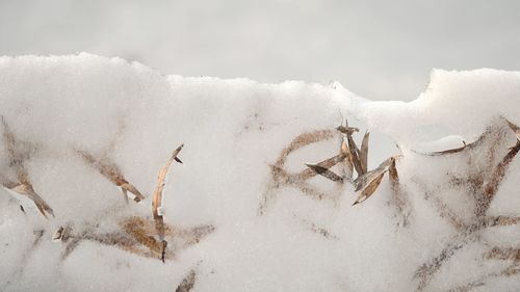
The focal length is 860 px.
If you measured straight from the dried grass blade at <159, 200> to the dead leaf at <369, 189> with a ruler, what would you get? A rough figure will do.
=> 16 centimetres.
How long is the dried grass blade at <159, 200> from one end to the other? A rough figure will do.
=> 9 centimetres.
